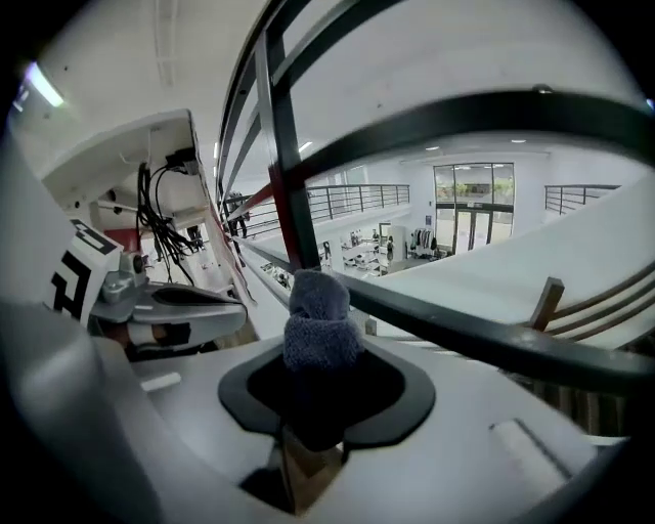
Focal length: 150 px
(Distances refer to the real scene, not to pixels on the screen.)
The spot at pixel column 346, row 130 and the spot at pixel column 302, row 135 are 4.9 ft apart.
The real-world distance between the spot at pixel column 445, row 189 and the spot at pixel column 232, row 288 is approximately 26.6 ft.
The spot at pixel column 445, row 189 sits 18.6 ft from the camera.
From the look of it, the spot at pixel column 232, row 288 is 3.7 ft from the camera.
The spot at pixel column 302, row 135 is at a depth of 9.8 ft.
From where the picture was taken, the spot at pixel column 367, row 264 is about 17.8 ft away.
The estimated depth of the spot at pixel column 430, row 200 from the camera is 20.4 ft.
